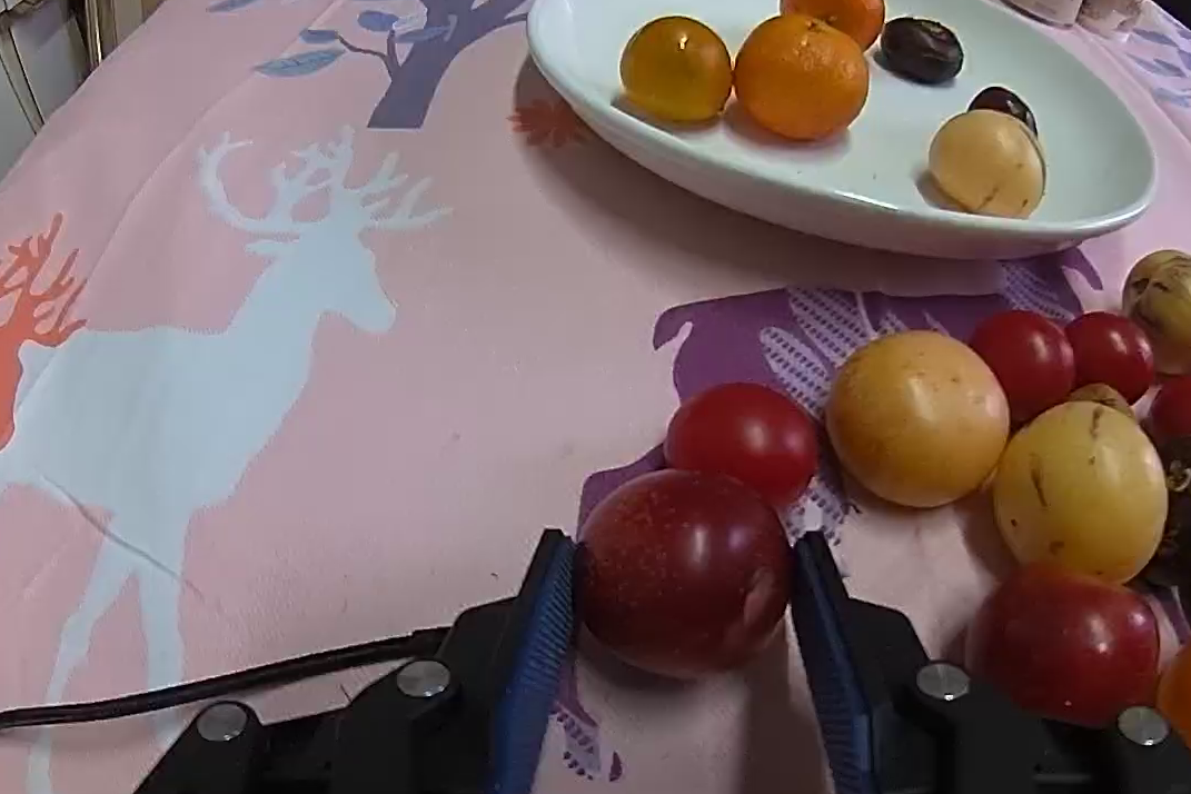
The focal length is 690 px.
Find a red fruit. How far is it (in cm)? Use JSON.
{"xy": [681, 577], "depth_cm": 10.1}
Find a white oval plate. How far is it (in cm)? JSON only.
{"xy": [743, 171], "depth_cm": 16.4}
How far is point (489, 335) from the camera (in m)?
0.174
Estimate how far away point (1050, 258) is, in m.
0.214
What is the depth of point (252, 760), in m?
0.058
